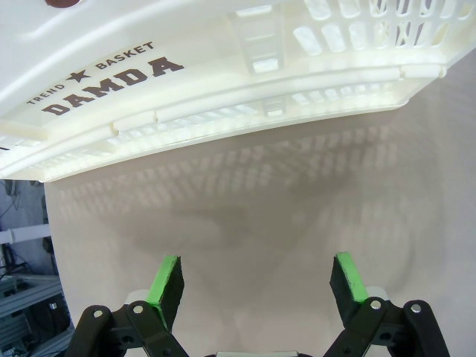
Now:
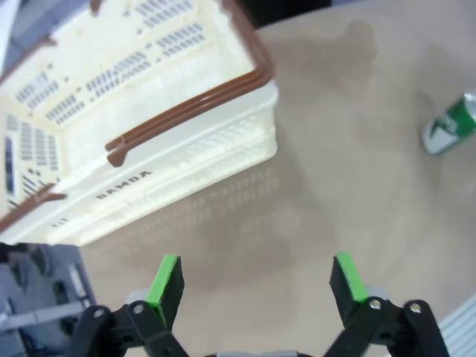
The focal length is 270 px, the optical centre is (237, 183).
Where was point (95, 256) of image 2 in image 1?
[64, 202]
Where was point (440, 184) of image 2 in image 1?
out of view
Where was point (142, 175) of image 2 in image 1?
[157, 67]
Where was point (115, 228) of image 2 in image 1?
[98, 165]
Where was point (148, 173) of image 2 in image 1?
[172, 67]
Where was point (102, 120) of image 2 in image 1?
out of view
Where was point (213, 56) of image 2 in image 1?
out of view
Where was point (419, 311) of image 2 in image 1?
on the gripper
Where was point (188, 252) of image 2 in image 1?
[214, 234]
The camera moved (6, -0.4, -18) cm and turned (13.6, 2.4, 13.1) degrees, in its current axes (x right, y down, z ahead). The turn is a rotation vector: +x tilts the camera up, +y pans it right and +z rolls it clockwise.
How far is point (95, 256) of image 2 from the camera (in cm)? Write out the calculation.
Match in image 1: (64, 202)
Lens distortion: too large to triangulate
Estimated depth ≈ 40.9 cm
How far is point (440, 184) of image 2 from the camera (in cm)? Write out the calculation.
Match in image 1: out of view, so can't triangulate
Estimated depth ≈ 33.9 cm
